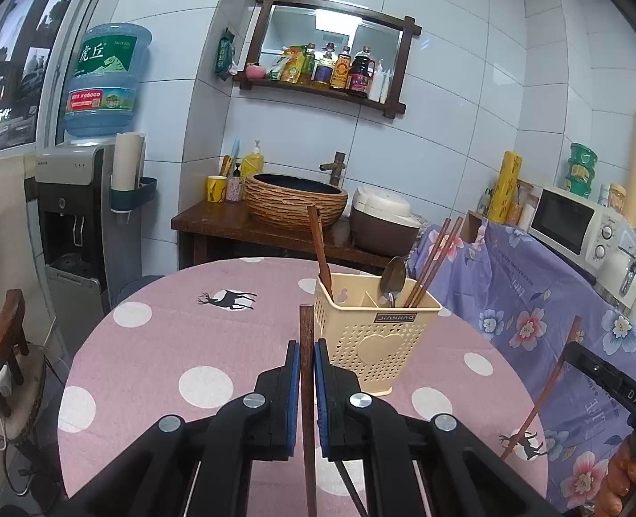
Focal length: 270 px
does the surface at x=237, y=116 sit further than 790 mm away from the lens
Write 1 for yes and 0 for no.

1

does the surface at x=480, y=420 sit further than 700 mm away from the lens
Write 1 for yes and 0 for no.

0

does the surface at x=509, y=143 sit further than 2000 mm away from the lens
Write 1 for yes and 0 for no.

0

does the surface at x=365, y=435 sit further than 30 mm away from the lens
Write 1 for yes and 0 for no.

1

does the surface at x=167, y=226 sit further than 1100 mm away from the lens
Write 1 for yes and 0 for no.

0

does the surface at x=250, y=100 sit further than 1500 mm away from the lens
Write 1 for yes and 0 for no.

0

